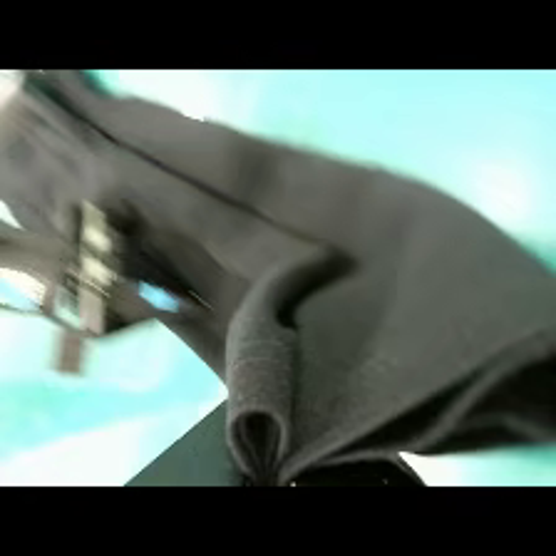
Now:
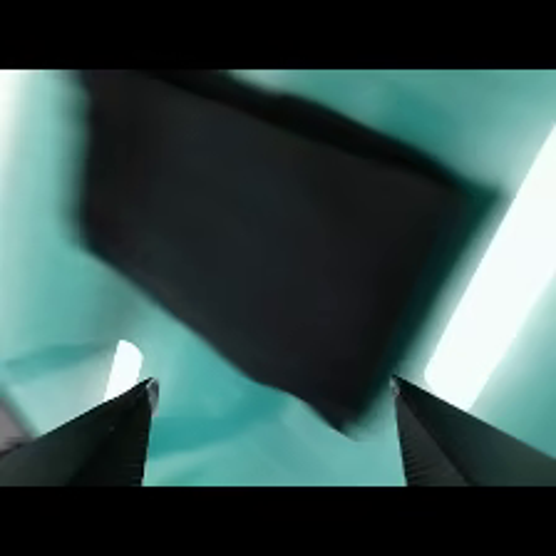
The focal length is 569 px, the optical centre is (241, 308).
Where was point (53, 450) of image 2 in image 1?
on the gripper
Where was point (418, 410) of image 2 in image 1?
on the gripper
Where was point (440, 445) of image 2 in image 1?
on the gripper
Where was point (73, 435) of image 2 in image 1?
on the gripper
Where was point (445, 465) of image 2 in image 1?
on the gripper
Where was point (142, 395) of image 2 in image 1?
on the gripper
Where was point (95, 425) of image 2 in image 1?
on the gripper
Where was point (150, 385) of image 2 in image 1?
on the gripper
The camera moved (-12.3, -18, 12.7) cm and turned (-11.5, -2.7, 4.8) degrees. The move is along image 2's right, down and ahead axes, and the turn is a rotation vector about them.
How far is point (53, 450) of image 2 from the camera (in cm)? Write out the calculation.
Match in image 1: it moves with the camera, so can't triangulate
Estimated depth ~ 11.4 cm
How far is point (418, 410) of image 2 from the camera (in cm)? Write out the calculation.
Match in image 1: it moves with the camera, so can't triangulate
Estimated depth ~ 15.2 cm
